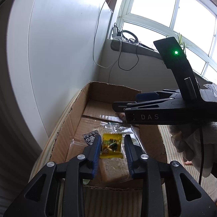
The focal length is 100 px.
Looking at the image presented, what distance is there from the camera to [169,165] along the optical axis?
0.062 metres

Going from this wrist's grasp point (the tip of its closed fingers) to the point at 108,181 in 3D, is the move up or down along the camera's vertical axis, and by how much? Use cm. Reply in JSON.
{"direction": "down", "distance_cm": 6.6}

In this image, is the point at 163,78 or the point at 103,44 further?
the point at 163,78

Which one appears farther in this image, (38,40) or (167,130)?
(167,130)

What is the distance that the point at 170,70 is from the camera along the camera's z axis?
615 millimetres

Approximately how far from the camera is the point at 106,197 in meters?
0.122

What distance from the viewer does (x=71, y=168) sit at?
0.209 feet

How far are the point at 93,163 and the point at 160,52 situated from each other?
0.429 ft

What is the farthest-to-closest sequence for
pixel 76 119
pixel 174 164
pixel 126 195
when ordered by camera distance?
pixel 76 119
pixel 126 195
pixel 174 164

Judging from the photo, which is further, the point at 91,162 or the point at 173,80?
the point at 173,80

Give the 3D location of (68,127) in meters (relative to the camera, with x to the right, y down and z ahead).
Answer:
(-0.072, 0.035, 0.173)

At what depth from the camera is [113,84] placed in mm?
743

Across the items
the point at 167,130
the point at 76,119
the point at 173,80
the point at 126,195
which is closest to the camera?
the point at 126,195

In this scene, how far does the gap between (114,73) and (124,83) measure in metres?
0.102

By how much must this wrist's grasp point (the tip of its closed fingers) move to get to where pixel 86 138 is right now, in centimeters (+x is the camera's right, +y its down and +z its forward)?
(-4.4, 1.4, 3.9)

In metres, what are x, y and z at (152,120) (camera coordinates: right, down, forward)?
(0.049, 0.014, 0.107)

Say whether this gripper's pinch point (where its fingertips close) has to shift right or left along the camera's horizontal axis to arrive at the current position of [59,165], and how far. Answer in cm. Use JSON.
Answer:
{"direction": "left", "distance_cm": 4.7}

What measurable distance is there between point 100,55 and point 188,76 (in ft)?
2.042

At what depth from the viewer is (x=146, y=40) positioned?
112.4cm

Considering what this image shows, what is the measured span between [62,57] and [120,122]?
0.214 m

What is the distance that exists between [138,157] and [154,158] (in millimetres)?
112

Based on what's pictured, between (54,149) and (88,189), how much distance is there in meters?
0.089

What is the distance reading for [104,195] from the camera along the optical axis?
12.5cm

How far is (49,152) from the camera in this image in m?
0.167

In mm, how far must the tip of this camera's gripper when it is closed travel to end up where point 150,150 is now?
105

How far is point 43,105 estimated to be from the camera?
0.170 metres

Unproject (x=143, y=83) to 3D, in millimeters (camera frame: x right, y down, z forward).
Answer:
(257, -188, 709)
